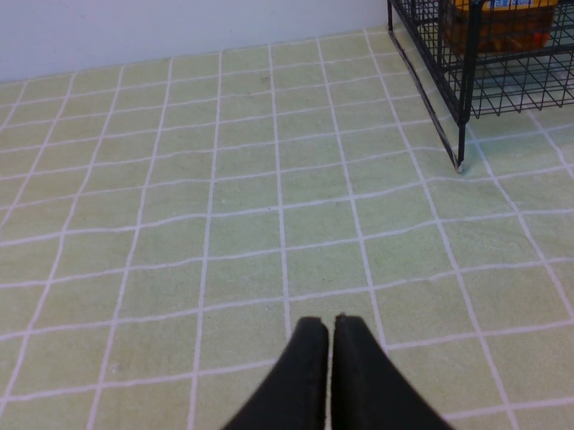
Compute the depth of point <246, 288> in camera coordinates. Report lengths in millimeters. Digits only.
307
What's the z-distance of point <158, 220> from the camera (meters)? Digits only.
0.363
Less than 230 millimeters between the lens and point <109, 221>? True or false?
False.
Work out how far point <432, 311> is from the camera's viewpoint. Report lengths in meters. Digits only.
0.277
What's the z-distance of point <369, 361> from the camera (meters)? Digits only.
0.092
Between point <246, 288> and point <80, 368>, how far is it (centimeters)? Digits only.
9.3
